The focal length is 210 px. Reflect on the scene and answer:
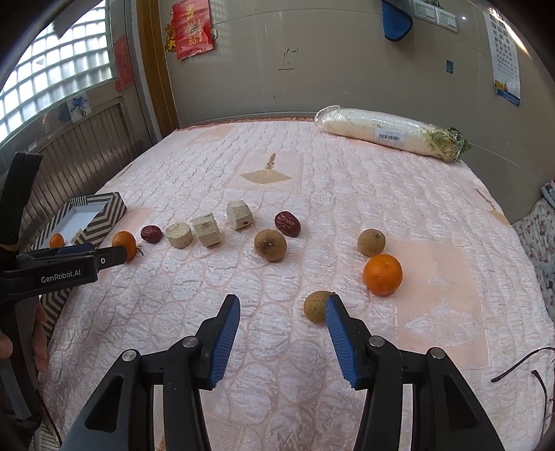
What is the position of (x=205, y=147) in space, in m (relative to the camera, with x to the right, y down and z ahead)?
(-0.160, -0.215, 0.413)

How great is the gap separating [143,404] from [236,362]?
8.9cm

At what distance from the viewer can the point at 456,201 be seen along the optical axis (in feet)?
0.749

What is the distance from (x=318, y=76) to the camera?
514 mm

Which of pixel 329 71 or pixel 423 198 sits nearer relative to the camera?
pixel 423 198

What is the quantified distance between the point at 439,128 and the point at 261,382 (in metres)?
0.490

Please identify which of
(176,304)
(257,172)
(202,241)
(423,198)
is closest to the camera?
(176,304)

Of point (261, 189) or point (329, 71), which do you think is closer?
point (261, 189)

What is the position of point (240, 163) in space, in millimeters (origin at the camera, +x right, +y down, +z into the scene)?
(-63, -137, 332)

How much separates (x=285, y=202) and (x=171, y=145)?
0.437 m

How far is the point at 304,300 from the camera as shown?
158mm

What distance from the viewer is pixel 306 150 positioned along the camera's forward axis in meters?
0.353

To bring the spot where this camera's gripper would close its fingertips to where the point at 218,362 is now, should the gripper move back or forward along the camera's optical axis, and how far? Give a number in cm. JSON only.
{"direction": "back", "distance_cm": 6.1}

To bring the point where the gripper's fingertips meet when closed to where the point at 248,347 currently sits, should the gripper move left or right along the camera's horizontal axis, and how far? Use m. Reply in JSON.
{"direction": "left", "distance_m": 0.022}

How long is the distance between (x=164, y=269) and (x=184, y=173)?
0.212 m

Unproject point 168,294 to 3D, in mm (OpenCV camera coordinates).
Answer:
(-99, 43, 169)

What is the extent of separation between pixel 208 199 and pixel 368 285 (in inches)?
8.57

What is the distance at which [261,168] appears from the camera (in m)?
0.313

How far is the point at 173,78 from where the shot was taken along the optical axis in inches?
22.18

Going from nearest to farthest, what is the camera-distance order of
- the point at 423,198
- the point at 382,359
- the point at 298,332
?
the point at 382,359 → the point at 298,332 → the point at 423,198

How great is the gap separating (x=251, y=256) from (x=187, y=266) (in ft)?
0.207

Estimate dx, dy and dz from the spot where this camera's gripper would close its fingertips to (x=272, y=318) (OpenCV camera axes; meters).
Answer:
(-0.006, 0.017, 0.021)

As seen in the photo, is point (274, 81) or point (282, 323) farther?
point (274, 81)

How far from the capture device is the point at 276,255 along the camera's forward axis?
0.584ft

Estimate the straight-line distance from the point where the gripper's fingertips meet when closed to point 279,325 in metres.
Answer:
0.026

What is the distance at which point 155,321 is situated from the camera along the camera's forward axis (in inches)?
5.92

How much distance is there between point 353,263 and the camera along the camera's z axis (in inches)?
7.03
